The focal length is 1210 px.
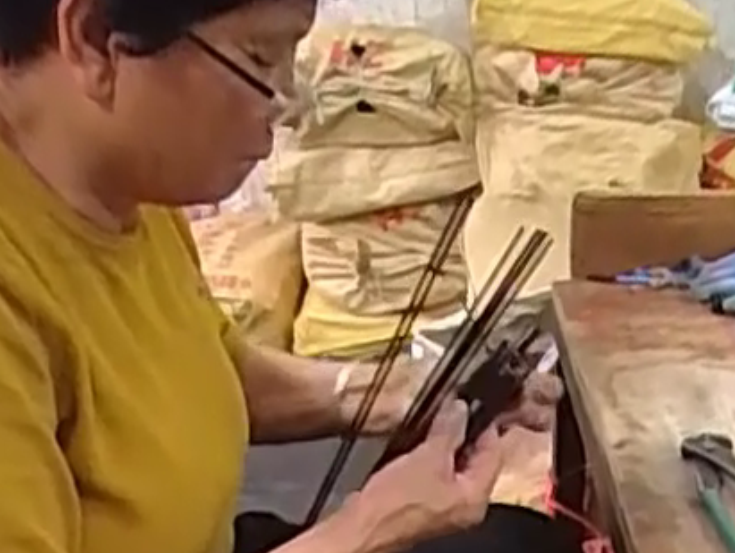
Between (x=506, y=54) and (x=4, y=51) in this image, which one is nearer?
(x=4, y=51)

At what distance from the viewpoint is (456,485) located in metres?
0.777

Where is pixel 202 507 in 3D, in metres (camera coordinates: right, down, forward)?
(-0.104, 0.147, 0.779)

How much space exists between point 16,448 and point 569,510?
0.638 metres

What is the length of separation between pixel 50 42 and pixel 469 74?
4.964 feet

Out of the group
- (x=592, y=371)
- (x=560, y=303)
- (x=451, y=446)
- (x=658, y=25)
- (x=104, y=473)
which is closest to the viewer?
(x=104, y=473)

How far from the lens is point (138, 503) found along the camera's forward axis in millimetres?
733

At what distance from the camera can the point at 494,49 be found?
93.53 inches

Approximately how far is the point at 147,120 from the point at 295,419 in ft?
1.135

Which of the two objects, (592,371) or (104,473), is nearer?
(104,473)

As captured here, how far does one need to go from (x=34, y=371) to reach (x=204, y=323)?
0.768 feet

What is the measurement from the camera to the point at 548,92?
229.1 cm

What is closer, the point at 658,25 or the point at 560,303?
the point at 560,303

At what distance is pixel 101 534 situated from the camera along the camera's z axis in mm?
731

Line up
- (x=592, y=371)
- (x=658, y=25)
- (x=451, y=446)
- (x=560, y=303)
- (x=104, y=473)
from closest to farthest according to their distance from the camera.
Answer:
(x=104, y=473) < (x=451, y=446) < (x=592, y=371) < (x=560, y=303) < (x=658, y=25)

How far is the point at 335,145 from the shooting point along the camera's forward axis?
92.07 inches

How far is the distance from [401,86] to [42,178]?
1.625 m

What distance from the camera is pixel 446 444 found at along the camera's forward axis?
0.803 m

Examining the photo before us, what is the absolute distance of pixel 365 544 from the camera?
735mm

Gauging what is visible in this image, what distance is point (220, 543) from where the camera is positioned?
79.6 centimetres

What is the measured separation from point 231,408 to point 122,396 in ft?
0.394

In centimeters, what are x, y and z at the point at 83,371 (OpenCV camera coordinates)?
(-15.8, 5.4, 69.9)

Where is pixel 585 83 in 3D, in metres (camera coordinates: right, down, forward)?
(0.406, -0.359, 2.247)
